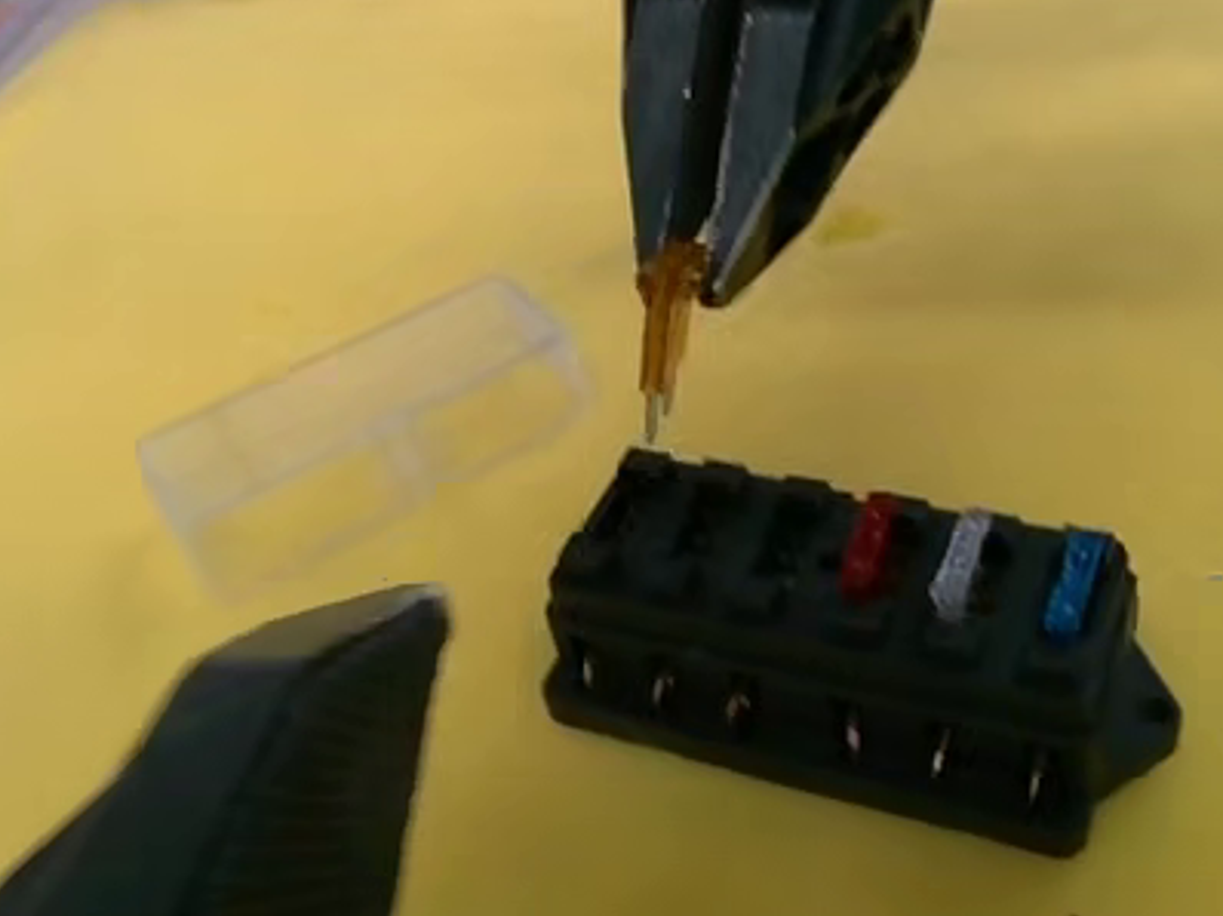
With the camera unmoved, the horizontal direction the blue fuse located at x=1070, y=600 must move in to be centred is left.
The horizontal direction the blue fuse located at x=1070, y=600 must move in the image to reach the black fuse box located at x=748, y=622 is left.
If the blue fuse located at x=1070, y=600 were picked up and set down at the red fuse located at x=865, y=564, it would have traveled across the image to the left.
